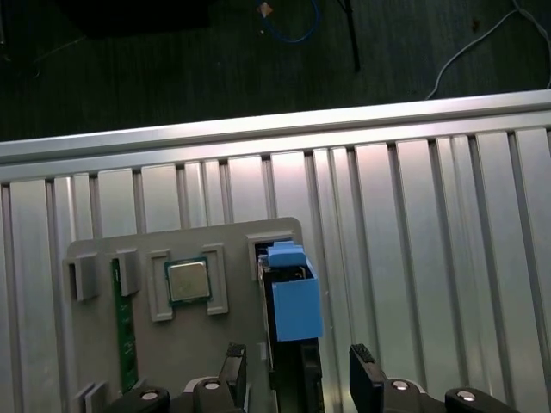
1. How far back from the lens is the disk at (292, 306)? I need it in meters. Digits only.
0.149
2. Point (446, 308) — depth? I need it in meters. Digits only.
0.309
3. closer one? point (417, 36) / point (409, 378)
point (409, 378)
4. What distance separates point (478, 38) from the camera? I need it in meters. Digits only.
1.204
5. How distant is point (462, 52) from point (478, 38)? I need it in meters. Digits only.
0.080
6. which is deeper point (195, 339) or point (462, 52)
point (462, 52)
